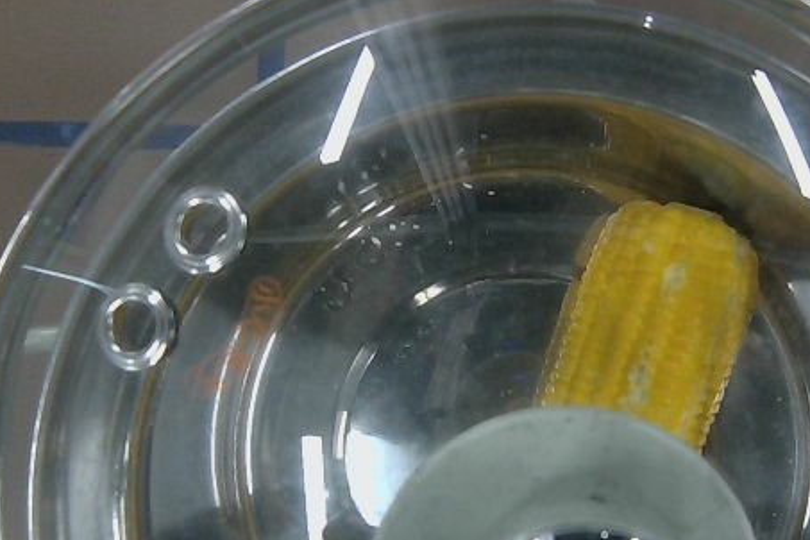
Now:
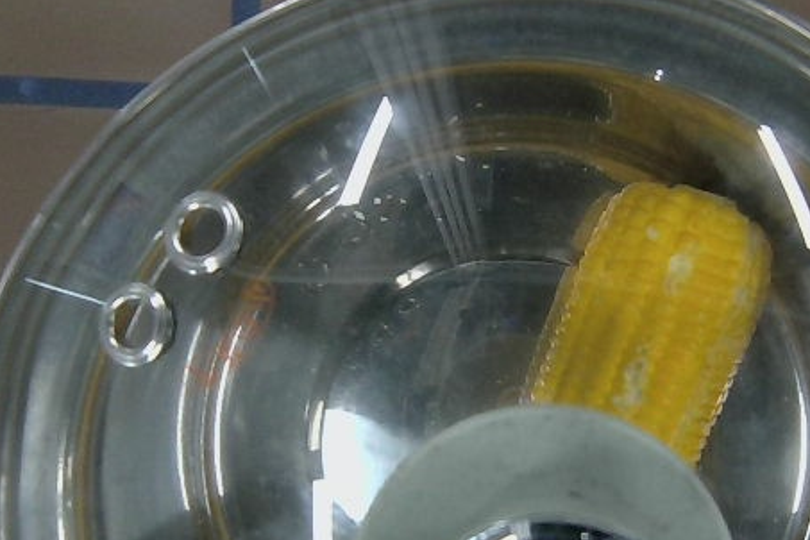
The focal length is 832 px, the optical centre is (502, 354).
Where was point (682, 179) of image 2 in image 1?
[674, 198]
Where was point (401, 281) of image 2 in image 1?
[416, 300]
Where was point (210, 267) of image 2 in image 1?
moved
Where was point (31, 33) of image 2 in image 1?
[70, 82]
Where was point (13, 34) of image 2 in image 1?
[53, 84]
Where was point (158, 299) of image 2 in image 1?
moved
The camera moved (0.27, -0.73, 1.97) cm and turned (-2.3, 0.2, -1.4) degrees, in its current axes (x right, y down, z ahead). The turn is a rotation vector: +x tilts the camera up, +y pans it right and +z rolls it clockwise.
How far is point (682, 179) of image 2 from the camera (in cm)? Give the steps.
Match in image 1: (674, 198)
Lens distortion: small
Without the rotation = (674, 198) rotated by (2.3, -0.2, 1.4) degrees = (677, 168)
Parallax in y = 168 - 179 = -11 px
Pixels from centre = 168 - 354 = -186 px
Depth = (focal length * move down - pixels from centre * move ahead) / parallax = (832 * (-0.73) - (-186) * 1.97) / (-11) = (-607.36 - (-366.42)) / (-11) = -240.94 / (-11) = 21.9 cm
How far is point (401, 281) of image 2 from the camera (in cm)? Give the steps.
Match in image 1: (416, 300)
Lens distortion: small
Without the rotation = (416, 300) rotated by (2.3, -0.2, 1.4) degrees = (415, 264)
Parallax in y = 264 - 281 = -17 px
Pixels from centre = 264 - 354 = -90 px
Depth = (focal length * move down - pixels from centre * move ahead) / parallax = (832 * (-0.73) - (-90) * 1.97) / (-17) = (-607.36 - (-177.3)) / (-17) = -430.06 / (-17) = 25.3 cm
